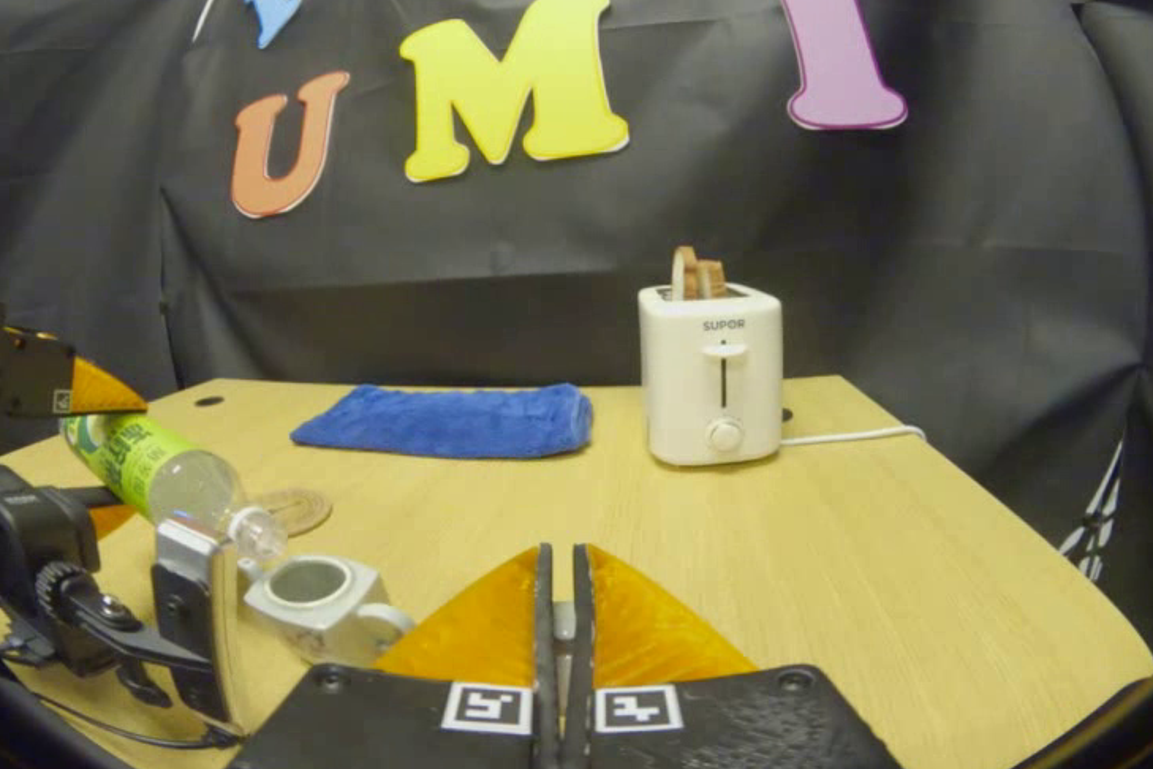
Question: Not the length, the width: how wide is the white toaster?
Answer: Just about 12 centimeters.

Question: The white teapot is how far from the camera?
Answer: Around 17 centimeters.

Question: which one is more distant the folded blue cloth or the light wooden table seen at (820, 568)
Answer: Looks like the folded blue cloth.

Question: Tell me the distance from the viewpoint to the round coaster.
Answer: Estimated at 36 centimeters.

